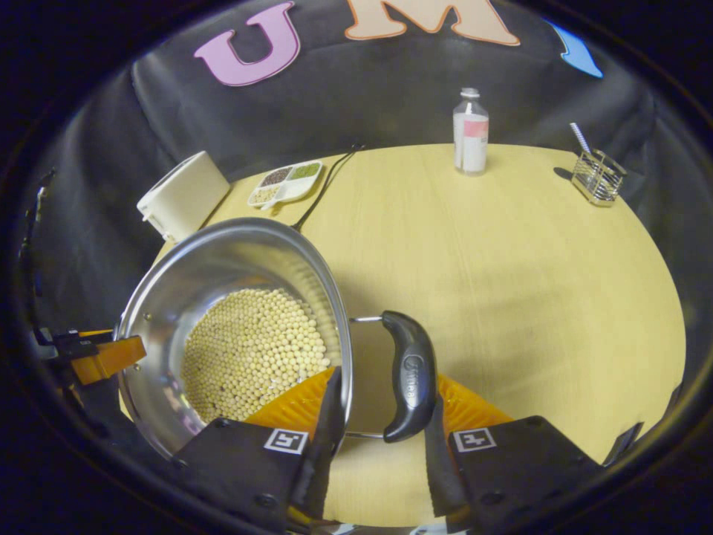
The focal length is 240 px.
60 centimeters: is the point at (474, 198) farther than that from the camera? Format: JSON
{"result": false}
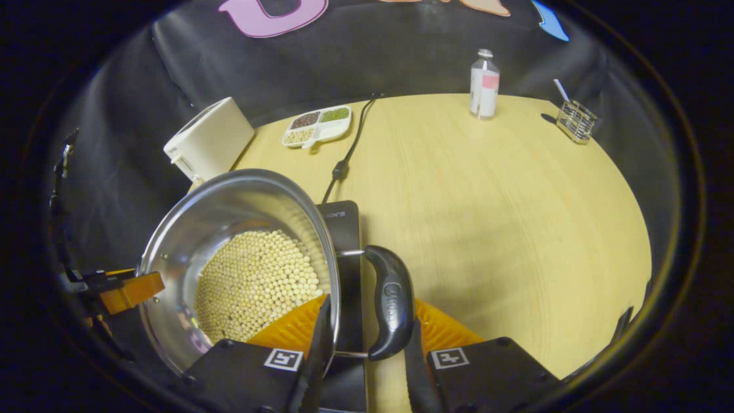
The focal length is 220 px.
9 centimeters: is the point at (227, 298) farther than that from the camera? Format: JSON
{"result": true}
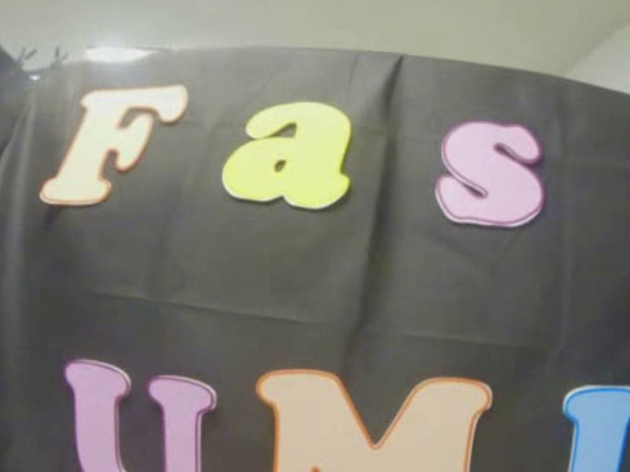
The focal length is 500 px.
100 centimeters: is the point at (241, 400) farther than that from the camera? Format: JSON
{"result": false}
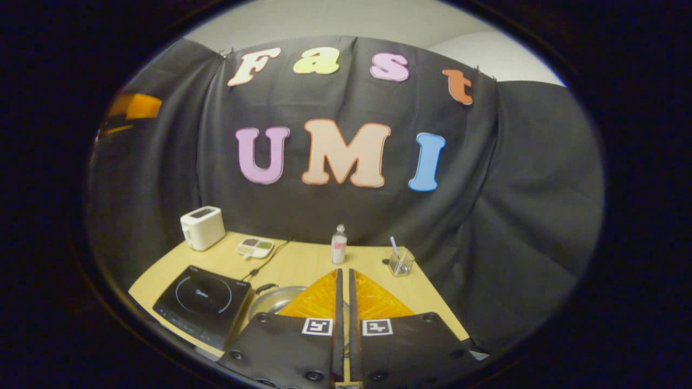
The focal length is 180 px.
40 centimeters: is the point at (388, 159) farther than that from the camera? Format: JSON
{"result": true}
